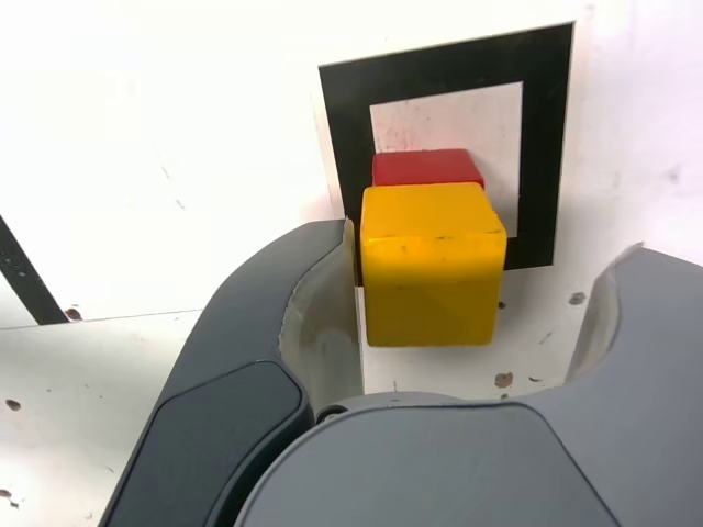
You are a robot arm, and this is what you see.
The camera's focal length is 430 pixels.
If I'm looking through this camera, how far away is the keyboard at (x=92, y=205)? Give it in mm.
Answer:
I can't tell, because I don't see any keyboard.
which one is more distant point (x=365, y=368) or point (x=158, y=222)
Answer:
Point (x=365, y=368)
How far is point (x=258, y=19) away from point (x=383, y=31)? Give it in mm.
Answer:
~48 mm
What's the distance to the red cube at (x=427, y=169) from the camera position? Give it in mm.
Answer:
~162 mm
